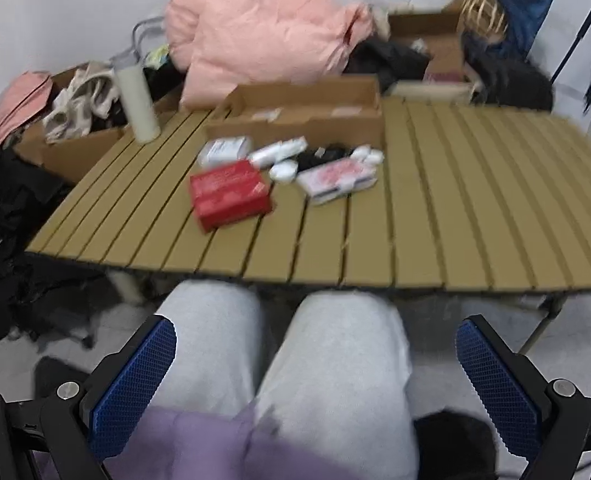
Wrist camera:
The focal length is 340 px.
Has the spot at pixel [431, 104] got more than 100cm of space between it and the camera? Yes or no?

No

Checking: how far is the spot at pixel [201, 384] from my camera right now, in centimeters? Leave out the unit.

31.0

Which is farther from the spot the photo was taken from, the spot at pixel [263, 280] or the spot at pixel [230, 56]?

spot at pixel [230, 56]

Please determine whether the spot at pixel [450, 242] is closer to the camera than the spot at pixel [203, 154]. Yes or no?

Yes

Camera-to-spot at pixel [35, 274] range, in centimeters? Leave out the unit.

71.8

